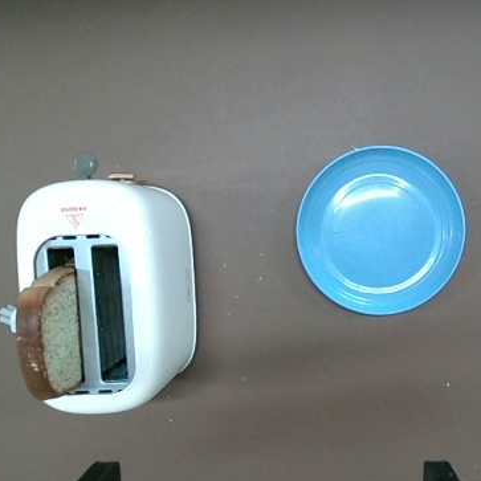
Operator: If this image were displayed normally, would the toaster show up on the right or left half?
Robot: left
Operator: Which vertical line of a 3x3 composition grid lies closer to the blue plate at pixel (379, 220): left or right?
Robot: right
